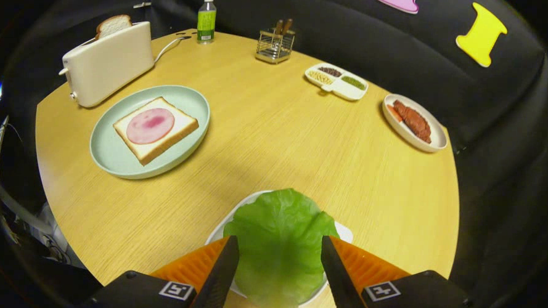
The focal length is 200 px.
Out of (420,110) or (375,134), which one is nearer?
(375,134)

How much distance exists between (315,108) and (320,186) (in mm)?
204

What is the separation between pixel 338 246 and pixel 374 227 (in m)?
0.150

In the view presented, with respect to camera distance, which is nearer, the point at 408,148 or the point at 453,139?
the point at 408,148

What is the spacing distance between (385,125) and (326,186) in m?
0.244

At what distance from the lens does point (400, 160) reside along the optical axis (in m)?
0.328

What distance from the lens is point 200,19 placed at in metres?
0.493

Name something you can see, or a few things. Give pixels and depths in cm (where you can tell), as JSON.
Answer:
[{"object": "white oval plate", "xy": [414, 122], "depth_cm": 37.9}, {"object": "pale green round plate", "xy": [151, 167]}, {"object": "wire holder", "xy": [274, 45]}, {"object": "green label", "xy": [206, 20], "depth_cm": 50.0}, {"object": "broad green lettuce leaf", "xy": [280, 244]}, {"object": "cream-coloured toaster", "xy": [105, 61]}]

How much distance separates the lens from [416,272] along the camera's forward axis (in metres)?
0.180

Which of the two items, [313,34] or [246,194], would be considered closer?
[246,194]

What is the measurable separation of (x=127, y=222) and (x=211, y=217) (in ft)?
0.388

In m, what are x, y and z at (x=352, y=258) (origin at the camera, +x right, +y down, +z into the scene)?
(0.048, 0.075, 0.103)

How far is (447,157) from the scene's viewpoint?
0.354 metres

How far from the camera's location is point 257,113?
368mm

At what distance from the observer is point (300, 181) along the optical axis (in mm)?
278

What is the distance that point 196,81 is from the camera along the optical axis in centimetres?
42.0

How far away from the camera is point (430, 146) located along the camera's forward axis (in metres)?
0.330

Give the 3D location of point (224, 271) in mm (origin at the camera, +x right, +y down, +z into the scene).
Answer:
(-32, 84, 104)
